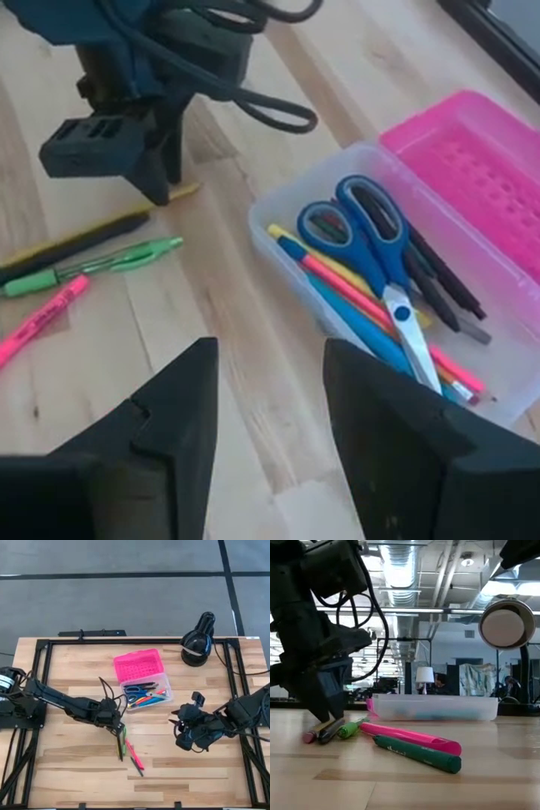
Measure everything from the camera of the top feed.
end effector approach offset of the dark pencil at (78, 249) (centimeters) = 25.1
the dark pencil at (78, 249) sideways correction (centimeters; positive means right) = -12.2
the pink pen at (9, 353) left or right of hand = left
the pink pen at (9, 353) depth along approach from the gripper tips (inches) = 7.2
